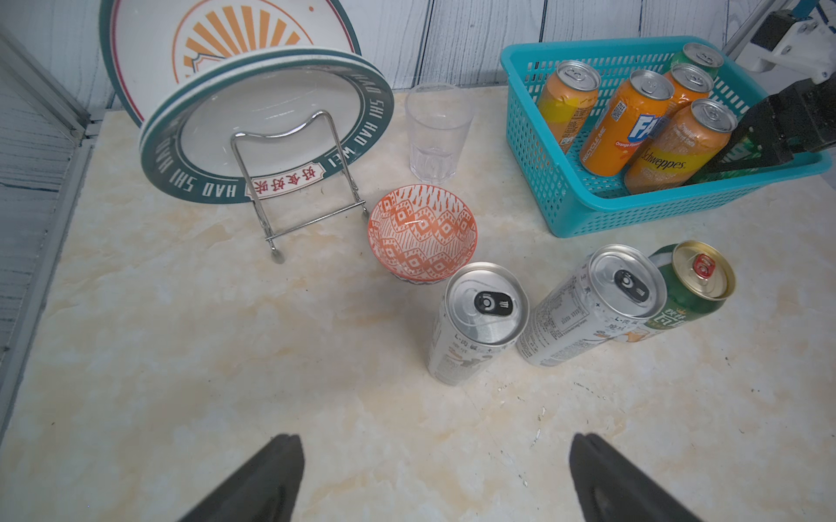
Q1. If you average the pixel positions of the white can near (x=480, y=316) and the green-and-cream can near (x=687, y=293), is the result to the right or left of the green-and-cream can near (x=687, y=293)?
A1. Left

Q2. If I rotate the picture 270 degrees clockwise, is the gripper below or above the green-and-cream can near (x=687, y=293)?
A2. Below

